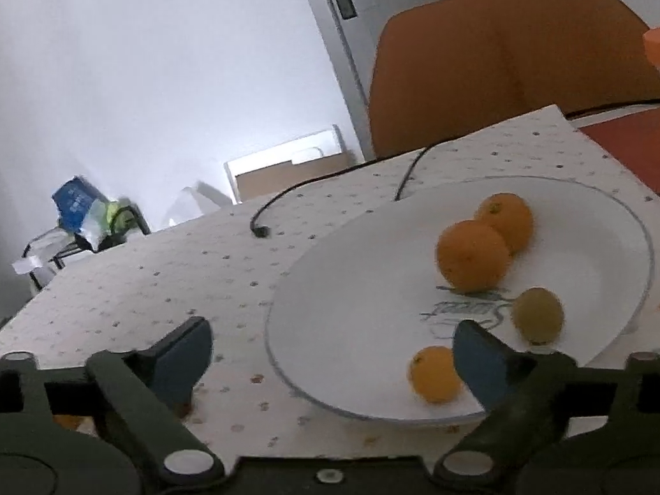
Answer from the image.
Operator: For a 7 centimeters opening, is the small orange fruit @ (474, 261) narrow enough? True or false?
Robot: true
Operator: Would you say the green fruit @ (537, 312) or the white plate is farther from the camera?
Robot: the white plate
